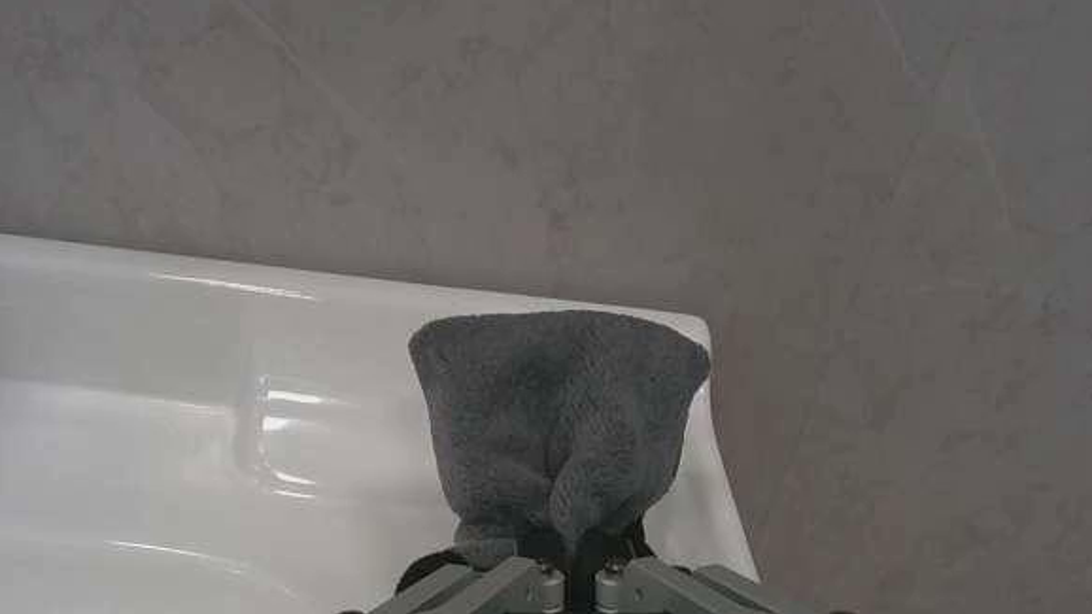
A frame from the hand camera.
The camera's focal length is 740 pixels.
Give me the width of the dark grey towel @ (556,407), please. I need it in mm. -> 78 mm
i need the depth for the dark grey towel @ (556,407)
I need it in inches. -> 9.0 in
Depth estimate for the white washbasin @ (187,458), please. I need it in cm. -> 33.7 cm
